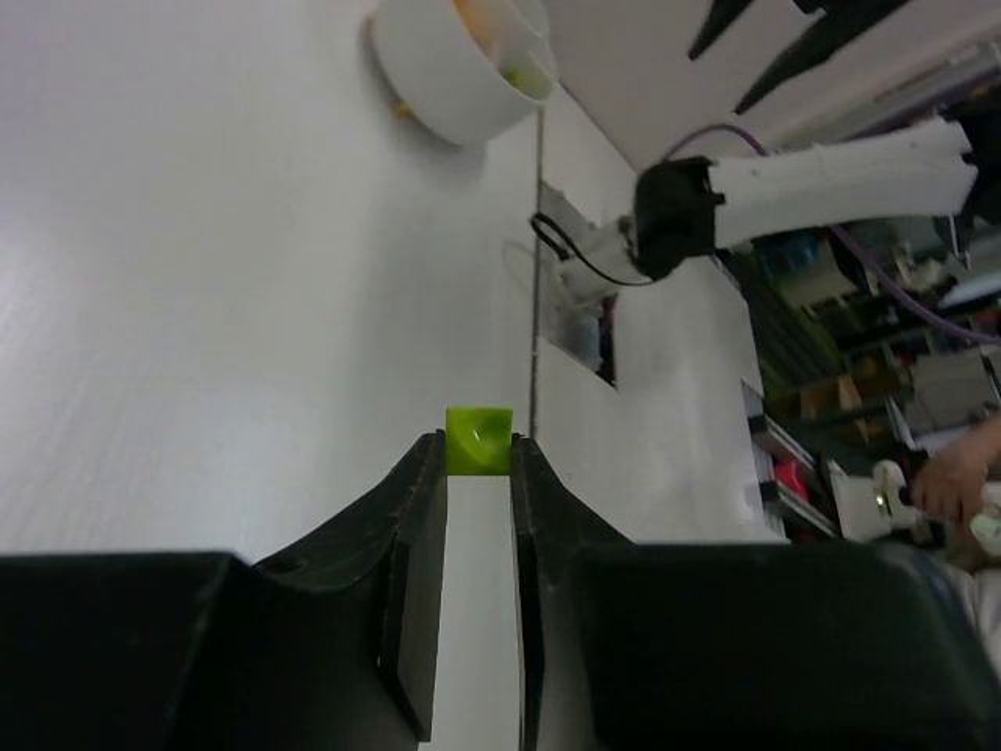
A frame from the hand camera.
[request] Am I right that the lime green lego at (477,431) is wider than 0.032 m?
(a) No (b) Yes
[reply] a
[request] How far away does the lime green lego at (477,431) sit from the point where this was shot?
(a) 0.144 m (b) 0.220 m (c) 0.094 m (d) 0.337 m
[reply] a
